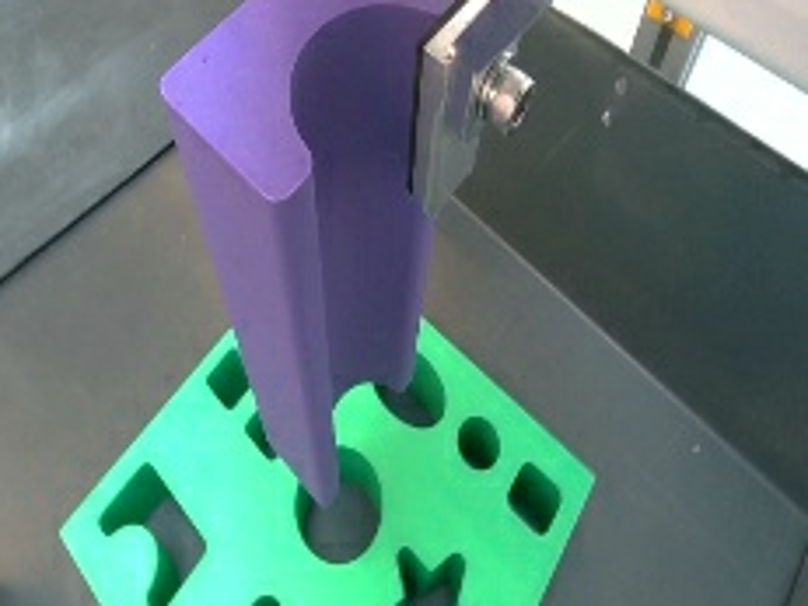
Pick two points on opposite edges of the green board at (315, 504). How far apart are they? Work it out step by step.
True size ≈ 29.9 cm
Endpoints: (85, 504), (582, 504)
Apparent size = 582 - 85 = 497 px
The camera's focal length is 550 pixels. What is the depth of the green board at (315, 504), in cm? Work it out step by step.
Distance from the camera = focal length * true size / apparent size = 550 * 29.9 / 497 = 33.1 cm
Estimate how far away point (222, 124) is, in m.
0.107
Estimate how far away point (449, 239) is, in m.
0.477
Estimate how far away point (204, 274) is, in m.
0.466
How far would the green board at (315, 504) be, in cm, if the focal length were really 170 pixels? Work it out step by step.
Distance from the camera = focal length * true size / apparent size = 170 * 29.9 / 497 = 10.2 cm
